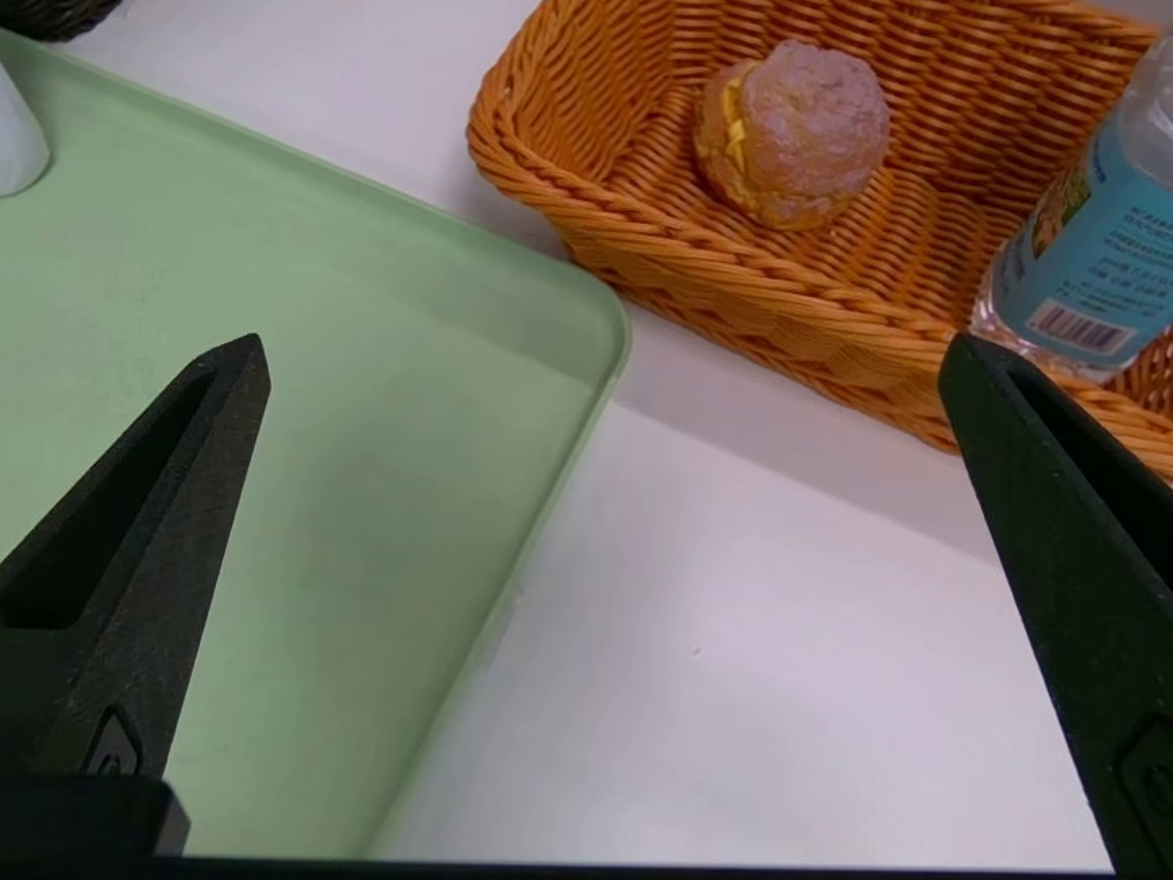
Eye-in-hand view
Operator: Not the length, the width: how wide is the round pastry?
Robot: It's about 2.9 inches across.
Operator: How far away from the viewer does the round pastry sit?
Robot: Its depth is about 13.3 inches.
